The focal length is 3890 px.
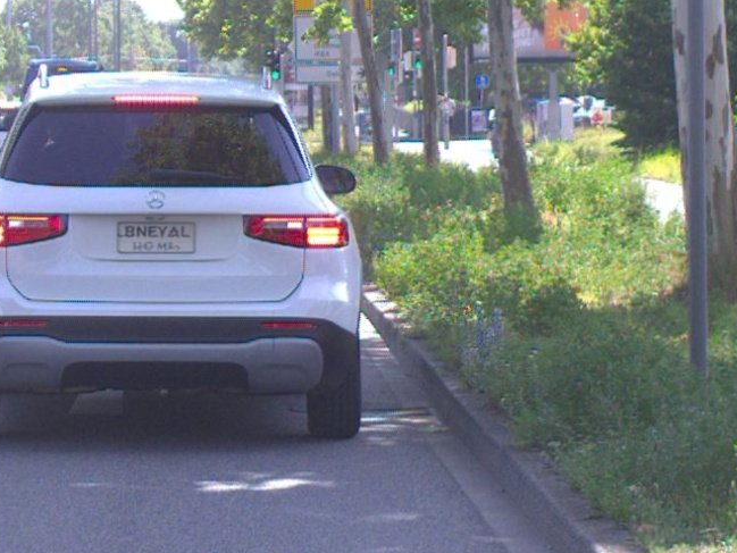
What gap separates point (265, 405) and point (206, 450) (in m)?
0.33

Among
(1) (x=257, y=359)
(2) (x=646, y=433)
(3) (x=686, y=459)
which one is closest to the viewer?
(3) (x=686, y=459)

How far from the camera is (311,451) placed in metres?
16.9

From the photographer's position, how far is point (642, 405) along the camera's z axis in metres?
14.7

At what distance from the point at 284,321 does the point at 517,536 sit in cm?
274

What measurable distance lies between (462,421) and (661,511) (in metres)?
6.44

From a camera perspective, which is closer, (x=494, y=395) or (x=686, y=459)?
(x=686, y=459)

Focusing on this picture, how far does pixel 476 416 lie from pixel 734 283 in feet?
24.2

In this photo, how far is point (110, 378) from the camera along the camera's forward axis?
636 inches

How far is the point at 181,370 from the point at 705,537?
4453mm

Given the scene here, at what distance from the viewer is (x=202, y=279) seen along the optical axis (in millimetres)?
16187

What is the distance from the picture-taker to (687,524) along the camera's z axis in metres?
12.3

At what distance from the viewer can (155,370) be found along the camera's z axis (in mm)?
16112

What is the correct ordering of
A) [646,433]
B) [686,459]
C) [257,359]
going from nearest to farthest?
1. [686,459]
2. [646,433]
3. [257,359]

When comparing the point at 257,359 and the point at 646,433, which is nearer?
the point at 646,433

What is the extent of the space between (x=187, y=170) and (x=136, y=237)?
358 millimetres

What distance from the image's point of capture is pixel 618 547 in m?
12.1

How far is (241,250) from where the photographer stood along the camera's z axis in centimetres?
1622

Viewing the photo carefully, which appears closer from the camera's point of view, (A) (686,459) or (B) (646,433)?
(A) (686,459)

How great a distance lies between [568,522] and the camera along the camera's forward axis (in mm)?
13809

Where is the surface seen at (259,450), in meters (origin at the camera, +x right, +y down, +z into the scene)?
(-0.47, 0.75, 16.81)

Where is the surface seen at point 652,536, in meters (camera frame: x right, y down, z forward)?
(0.89, 0.81, 12.31)

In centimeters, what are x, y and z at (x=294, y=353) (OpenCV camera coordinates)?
(-31, 32, 1615)
